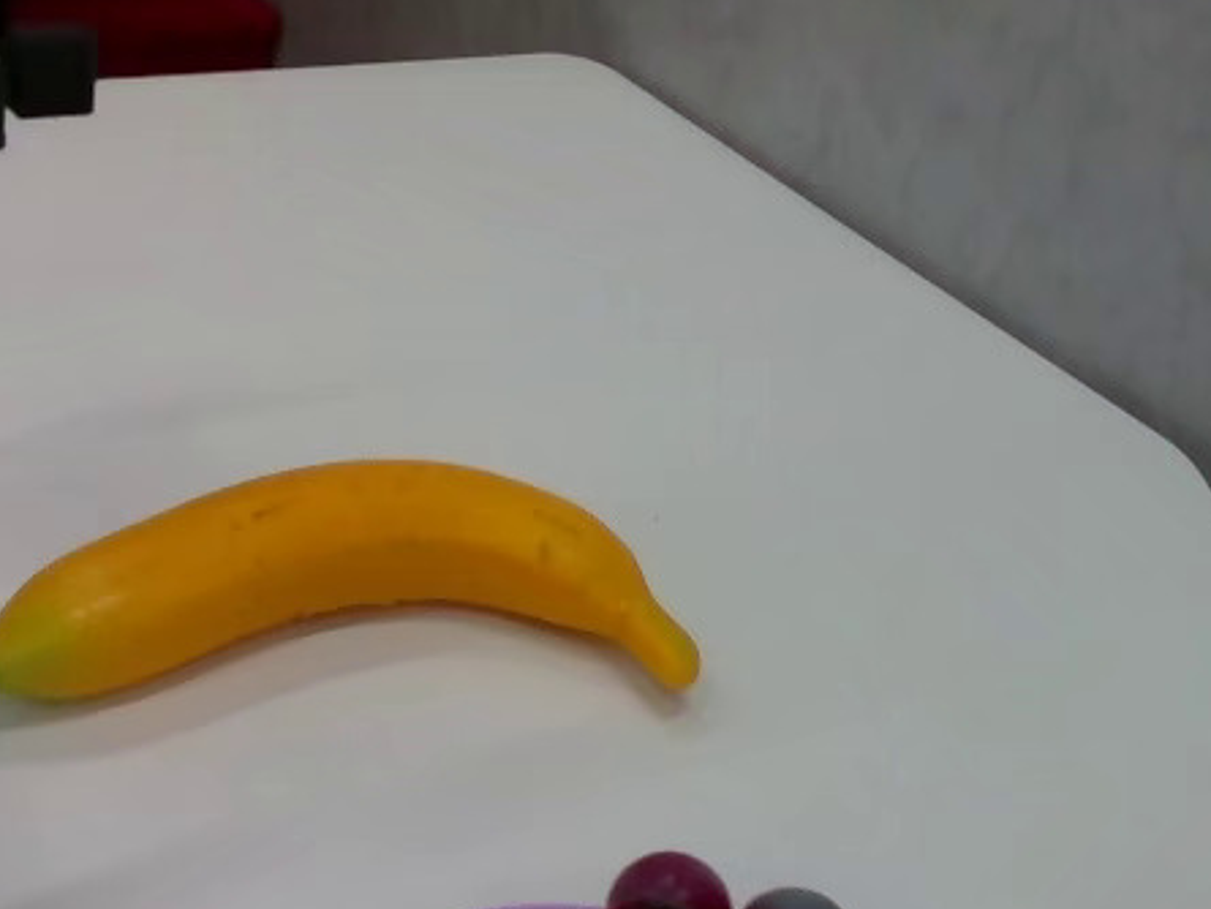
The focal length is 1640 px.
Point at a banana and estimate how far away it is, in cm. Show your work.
Pixel: (327, 567)
Edges: (24, 585), (644, 574)
Size in the image = sqrt((644 - 24)^2 + (585 - 574)^2) = 620 px
True size: about 17.2 cm
Depth = focal length * true size / size in the image = 1640 * 17.2 / 620 = 45.5 cm
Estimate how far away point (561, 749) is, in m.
0.452
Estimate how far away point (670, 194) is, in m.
0.759
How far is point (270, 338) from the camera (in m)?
0.599
